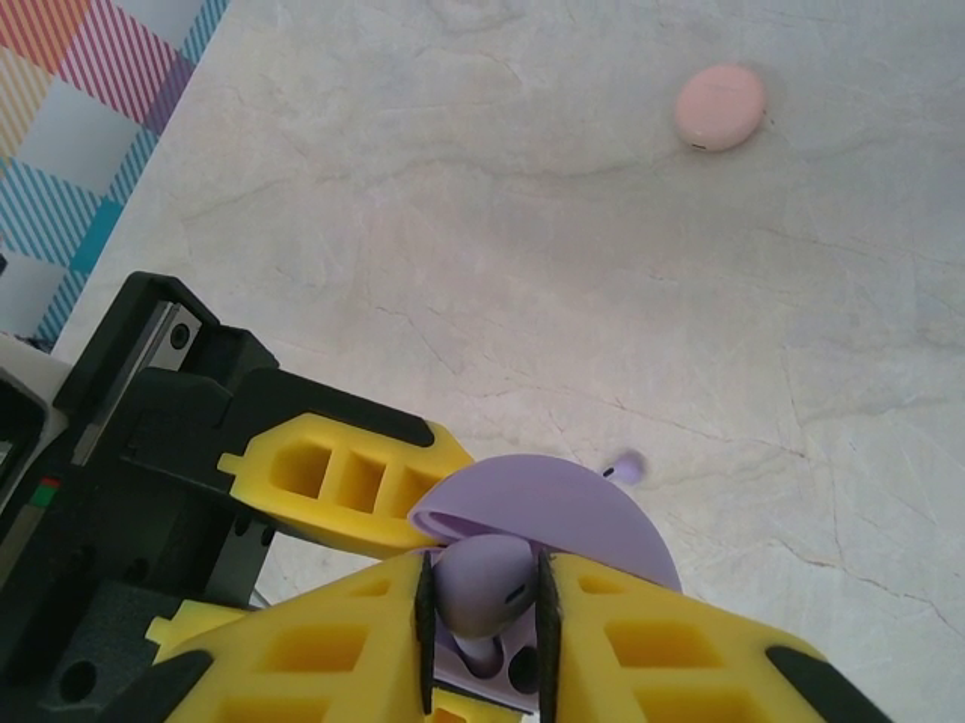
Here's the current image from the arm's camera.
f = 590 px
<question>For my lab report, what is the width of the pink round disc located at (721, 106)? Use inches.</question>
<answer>approximately 1.9 in</answer>
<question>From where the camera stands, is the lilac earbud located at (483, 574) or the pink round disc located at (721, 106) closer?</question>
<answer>the lilac earbud</answer>
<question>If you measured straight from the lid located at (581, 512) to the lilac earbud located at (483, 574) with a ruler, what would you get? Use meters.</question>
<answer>approximately 0.021 m</answer>
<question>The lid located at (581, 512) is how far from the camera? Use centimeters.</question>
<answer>approximately 10.0 cm</answer>
